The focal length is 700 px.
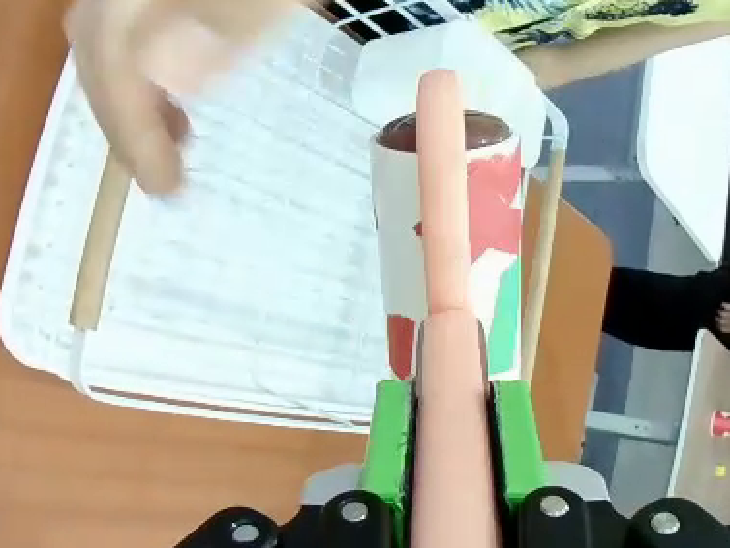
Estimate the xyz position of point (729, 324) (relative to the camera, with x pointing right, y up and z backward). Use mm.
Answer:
(1127, -169, -1984)

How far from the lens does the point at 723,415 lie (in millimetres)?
1910

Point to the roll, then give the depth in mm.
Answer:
(448, 213), 155 mm

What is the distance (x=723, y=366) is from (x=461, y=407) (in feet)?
7.074

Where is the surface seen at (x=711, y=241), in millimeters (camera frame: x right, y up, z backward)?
(753, 66, -1403)

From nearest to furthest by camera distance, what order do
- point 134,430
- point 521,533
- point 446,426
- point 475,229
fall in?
point 521,533 → point 446,426 → point 475,229 → point 134,430

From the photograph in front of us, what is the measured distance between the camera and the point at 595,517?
0.106 m

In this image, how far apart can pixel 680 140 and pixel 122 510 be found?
3.690ft

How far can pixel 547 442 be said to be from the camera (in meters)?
0.937

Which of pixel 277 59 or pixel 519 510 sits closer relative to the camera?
pixel 519 510

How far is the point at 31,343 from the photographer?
403mm

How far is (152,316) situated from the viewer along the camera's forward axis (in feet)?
1.573

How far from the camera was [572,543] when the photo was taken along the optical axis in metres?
0.095

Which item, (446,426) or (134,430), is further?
(134,430)

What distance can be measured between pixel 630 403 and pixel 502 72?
327.7 centimetres

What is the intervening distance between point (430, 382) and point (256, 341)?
1.381 feet

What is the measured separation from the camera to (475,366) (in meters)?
0.145

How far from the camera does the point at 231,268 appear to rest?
528 mm
